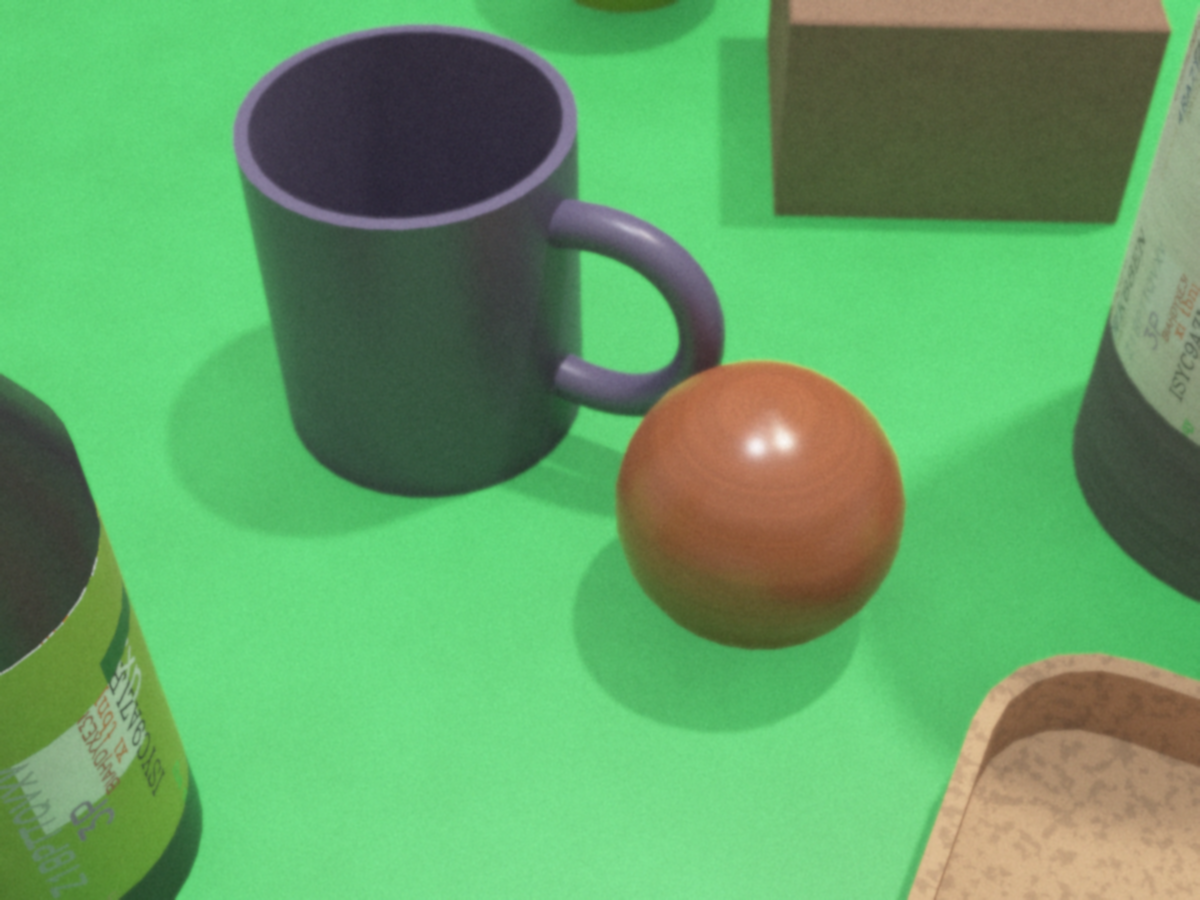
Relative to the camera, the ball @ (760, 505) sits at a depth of 29 centimetres.
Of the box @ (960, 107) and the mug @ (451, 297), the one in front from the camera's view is the mug.
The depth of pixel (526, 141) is 36 centimetres.
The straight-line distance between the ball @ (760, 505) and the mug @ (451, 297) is 7 centimetres.
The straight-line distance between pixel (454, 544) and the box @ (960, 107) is 16 centimetres.
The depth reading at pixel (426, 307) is 32 centimetres.
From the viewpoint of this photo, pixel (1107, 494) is 35 centimetres away.
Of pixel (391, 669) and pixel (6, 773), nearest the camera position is pixel (6, 773).
